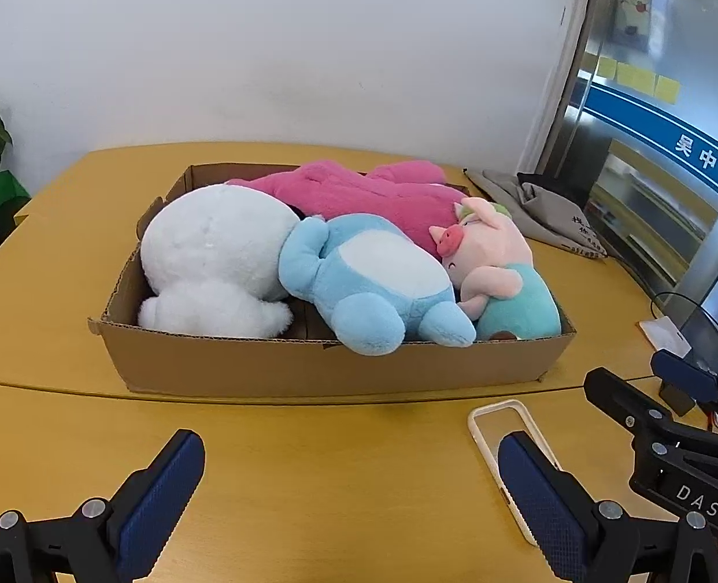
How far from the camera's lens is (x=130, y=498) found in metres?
0.062

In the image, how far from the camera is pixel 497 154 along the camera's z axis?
0.993 m

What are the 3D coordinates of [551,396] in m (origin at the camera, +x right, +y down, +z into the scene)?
(0.224, 0.115, 0.354)

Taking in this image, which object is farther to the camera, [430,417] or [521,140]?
[521,140]

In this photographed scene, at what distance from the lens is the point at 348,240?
0.300 m

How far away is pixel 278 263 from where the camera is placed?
0.962ft

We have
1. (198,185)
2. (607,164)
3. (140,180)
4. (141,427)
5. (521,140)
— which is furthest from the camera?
(521,140)

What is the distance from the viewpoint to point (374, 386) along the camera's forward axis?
297 mm

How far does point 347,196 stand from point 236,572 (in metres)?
0.376

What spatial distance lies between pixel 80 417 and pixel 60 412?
0.082ft

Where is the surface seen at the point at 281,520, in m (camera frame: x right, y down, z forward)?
(-0.055, 0.161, 0.210)

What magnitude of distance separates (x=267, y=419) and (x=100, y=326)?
0.155 m

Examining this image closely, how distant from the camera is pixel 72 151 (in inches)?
28.41

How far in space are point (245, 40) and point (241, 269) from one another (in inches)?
29.64

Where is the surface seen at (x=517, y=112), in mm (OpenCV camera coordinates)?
(479, -557, 907)

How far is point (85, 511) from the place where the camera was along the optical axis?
5.3 centimetres

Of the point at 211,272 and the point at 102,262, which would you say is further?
the point at 102,262

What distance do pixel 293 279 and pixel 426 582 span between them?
25.9 centimetres

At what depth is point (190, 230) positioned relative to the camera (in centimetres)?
26.3

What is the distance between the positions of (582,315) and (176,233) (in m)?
0.582

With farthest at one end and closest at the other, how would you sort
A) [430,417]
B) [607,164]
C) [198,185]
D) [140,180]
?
[607,164] → [140,180] → [198,185] → [430,417]

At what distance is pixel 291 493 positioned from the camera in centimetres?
22.8

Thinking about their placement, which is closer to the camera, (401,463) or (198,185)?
(401,463)
